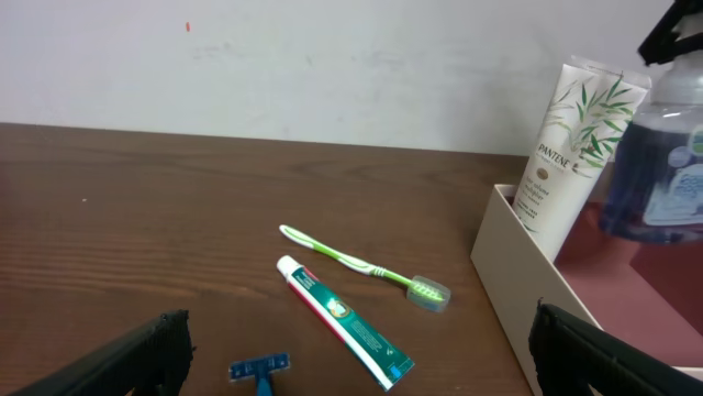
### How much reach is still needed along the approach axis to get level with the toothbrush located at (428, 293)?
17.7cm

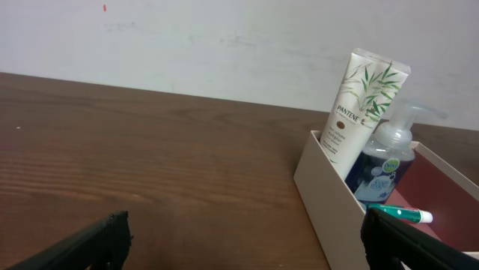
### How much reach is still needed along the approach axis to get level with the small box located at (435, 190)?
20.7cm

